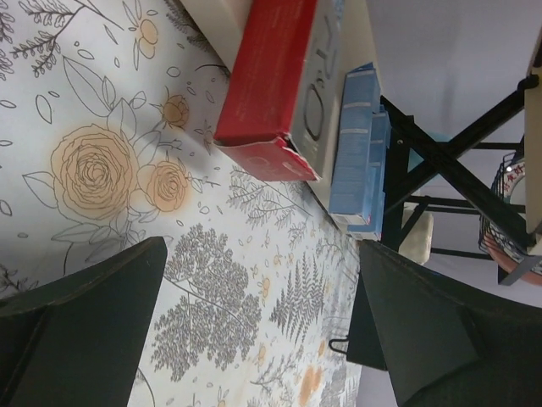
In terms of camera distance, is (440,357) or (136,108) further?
(136,108)

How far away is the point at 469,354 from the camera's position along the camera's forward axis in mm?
70

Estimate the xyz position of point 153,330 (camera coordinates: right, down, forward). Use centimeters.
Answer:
(-5.8, 6.4, 17.2)

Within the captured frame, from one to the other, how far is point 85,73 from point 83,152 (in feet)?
0.101

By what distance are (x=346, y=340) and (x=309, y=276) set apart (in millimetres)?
148

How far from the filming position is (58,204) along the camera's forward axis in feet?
0.407

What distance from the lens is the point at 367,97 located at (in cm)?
33.7

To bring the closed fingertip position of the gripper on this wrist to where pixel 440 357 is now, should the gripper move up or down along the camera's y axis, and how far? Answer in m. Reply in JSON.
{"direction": "down", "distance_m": 0.020}

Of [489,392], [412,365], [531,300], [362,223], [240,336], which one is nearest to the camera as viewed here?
[489,392]

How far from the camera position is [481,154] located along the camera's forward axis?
516 mm

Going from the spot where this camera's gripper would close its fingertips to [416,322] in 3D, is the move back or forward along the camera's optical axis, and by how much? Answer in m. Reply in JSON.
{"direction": "back", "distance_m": 0.054}

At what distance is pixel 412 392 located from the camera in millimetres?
98

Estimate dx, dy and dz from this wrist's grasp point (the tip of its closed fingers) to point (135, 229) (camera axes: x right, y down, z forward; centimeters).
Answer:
(-6.0, -0.7, 0.7)

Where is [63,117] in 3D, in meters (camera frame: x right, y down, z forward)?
(-0.075, -0.033, 0.123)

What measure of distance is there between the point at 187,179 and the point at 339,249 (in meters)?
0.332

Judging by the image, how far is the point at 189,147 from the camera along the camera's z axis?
185 millimetres

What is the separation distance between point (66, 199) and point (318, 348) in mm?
375

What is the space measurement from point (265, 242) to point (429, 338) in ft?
0.630

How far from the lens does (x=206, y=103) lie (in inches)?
7.68

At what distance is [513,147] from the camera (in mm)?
475

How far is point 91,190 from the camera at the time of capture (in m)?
0.135

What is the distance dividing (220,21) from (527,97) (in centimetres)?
44.3

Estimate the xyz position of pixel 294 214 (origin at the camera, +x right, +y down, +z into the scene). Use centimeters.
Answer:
(2.9, 0.8, 32.1)

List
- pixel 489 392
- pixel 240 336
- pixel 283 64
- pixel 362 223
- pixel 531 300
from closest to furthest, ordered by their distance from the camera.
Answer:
1. pixel 489 392
2. pixel 283 64
3. pixel 240 336
4. pixel 362 223
5. pixel 531 300

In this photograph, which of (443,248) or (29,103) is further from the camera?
(443,248)

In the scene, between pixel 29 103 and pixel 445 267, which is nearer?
pixel 29 103

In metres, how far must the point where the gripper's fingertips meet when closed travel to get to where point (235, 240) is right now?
0.087
